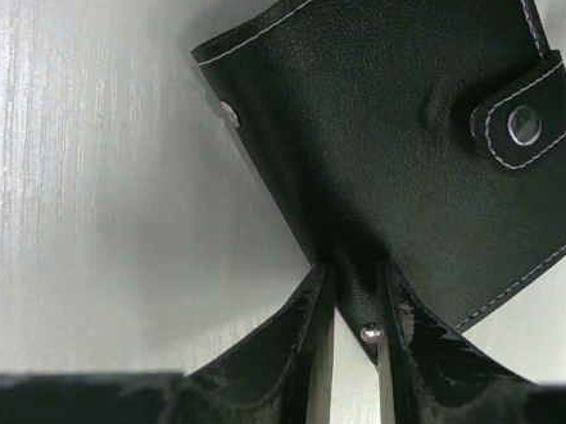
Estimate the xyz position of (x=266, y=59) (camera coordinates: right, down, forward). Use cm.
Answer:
(-0.3, -3.2, 11.6)

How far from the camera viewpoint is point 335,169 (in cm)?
12.8

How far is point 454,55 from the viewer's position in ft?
0.412

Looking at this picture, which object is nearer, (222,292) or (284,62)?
(284,62)

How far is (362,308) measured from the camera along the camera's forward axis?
0.145 meters

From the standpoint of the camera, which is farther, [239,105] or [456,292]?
[456,292]

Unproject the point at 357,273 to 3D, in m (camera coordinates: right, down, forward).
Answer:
(0.019, 0.016, 0.140)

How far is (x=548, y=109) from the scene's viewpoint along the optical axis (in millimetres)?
132

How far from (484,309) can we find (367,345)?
3.5cm

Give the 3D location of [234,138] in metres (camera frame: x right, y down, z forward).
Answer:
(-0.011, -0.018, 0.136)

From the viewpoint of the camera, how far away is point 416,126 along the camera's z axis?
5.07 inches

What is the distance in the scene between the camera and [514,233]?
0.474ft

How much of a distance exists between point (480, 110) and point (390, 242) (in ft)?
0.129

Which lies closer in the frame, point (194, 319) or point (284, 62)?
point (284, 62)

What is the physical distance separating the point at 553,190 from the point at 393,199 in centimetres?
4.8

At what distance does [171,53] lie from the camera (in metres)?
0.127

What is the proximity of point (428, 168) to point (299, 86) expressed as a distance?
0.038 m

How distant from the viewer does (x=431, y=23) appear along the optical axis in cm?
12.2

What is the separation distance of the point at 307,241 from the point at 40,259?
6.1 centimetres

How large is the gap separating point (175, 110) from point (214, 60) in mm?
19

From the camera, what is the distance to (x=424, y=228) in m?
0.138
